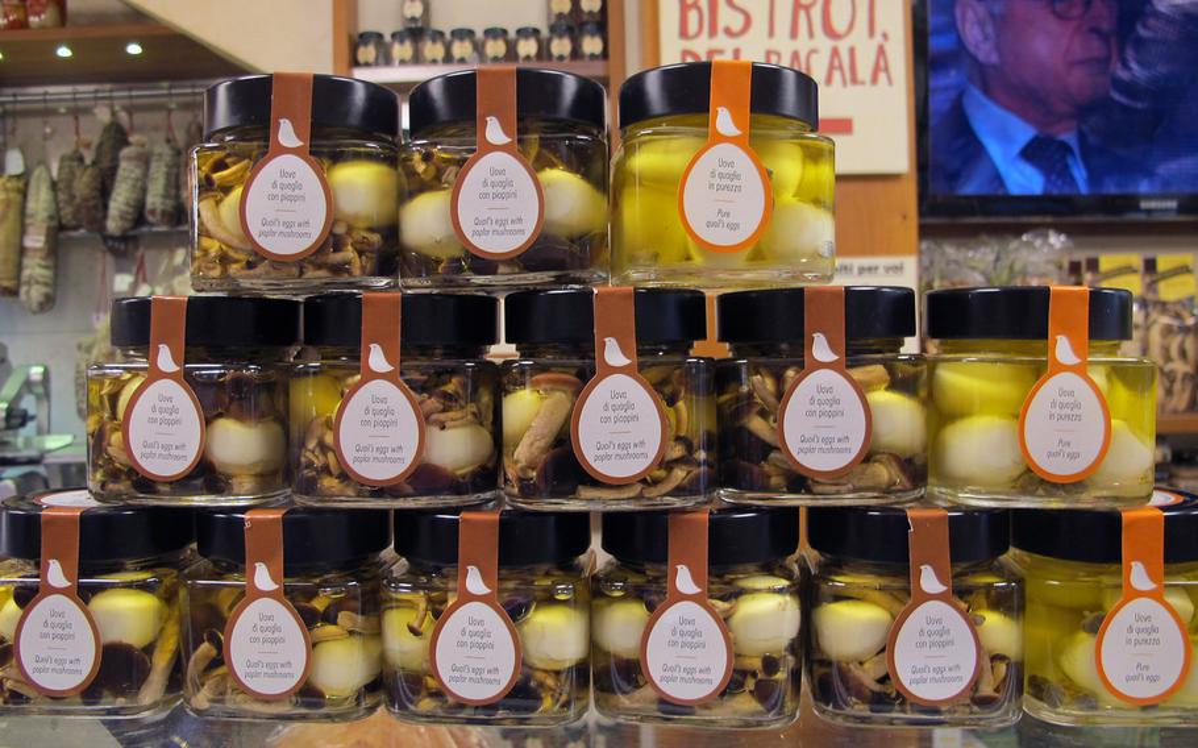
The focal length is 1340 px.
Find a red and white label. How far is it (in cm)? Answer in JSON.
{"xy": [1142, 620], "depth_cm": 45.8}
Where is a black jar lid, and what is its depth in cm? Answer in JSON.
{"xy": [1019, 312], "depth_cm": 47.0}
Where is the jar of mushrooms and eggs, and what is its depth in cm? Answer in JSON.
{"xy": [565, 378], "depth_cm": 47.5}
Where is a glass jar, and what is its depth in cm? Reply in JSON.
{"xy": [674, 146], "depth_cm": 48.5}
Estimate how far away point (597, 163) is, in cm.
49.5
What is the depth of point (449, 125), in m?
0.489
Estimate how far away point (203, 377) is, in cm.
48.7
